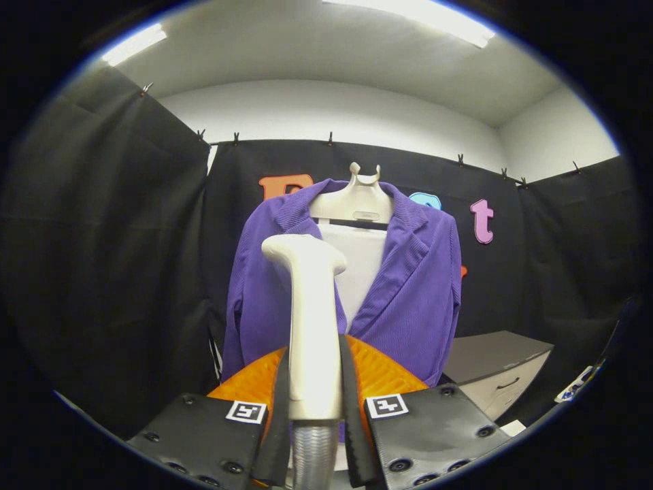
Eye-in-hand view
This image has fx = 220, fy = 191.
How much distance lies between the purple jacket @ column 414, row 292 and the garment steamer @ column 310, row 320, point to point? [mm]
About 289 mm.
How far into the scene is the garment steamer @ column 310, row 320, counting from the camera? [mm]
120 mm, roughly.
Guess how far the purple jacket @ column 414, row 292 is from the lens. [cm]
That's 35.6 cm.
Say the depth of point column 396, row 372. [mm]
82 mm or so.
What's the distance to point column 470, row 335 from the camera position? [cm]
Its depth is about 97.6 cm.
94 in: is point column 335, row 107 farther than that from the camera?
no
